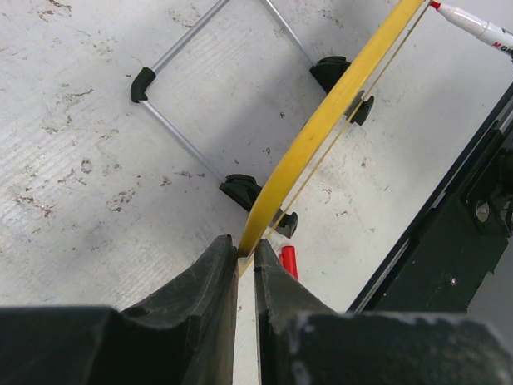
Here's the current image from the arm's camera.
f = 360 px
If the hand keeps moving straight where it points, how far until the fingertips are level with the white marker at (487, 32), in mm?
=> about 124 mm
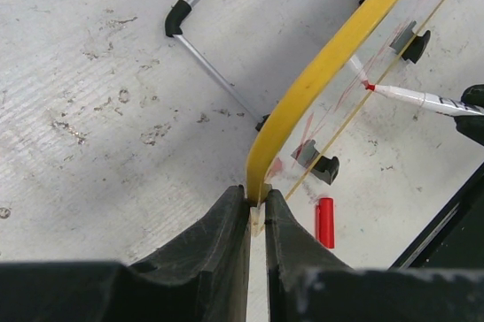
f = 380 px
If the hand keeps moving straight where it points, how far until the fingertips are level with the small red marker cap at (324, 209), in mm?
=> about 83 mm
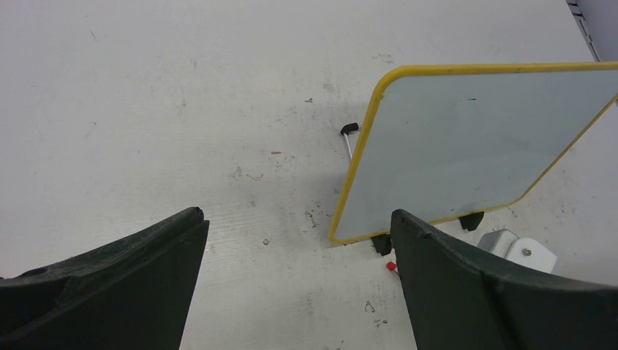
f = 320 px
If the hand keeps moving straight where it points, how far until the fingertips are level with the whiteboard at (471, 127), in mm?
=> about 132 mm
